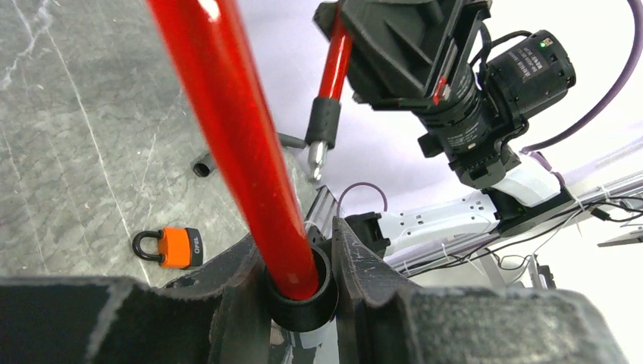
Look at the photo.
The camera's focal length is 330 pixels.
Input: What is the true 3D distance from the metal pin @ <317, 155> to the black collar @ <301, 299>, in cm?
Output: 9.2 cm
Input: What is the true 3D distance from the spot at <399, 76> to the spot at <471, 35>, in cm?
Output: 7.2 cm
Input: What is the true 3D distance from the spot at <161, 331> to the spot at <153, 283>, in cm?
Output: 33.1 cm
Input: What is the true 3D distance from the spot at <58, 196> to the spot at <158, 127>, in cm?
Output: 17.2 cm
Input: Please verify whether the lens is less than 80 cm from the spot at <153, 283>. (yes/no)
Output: yes
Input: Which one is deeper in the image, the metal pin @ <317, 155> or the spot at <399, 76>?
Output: the spot at <399, 76>
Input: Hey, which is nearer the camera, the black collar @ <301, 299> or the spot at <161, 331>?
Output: the spot at <161, 331>
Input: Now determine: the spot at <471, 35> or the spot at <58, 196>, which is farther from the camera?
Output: the spot at <58, 196>
